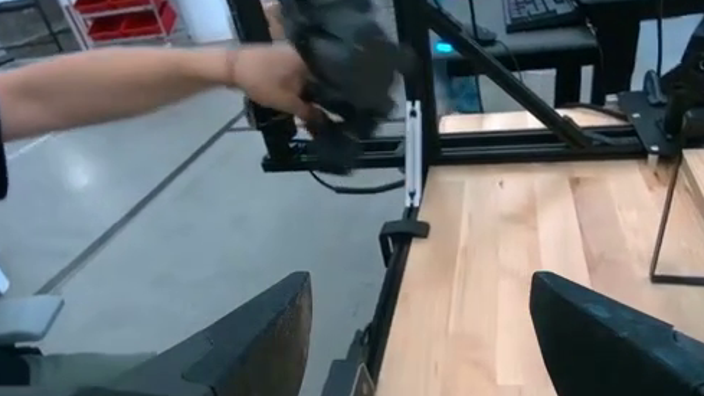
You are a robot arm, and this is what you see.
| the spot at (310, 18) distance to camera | 37.9 centimetres |
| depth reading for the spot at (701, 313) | 39.9 centimetres |
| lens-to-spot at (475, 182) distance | 65.2 centimetres |
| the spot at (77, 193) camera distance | 294.0 centimetres |
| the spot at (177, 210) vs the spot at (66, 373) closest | The spot at (66, 373) |
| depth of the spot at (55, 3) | 535.3 centimetres |
